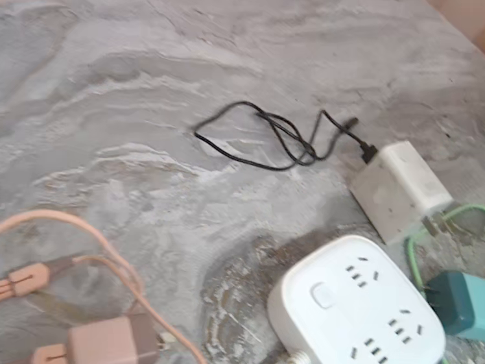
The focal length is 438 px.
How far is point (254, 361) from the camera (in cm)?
28.9
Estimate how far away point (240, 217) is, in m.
0.346
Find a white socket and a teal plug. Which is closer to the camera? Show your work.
White socket: at (357, 321), depth ≈ 28.5 cm
Teal plug: at (472, 305), depth ≈ 31.5 cm
Comparison: 28.5 < 31.5
Answer: white socket
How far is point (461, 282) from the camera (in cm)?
32.3
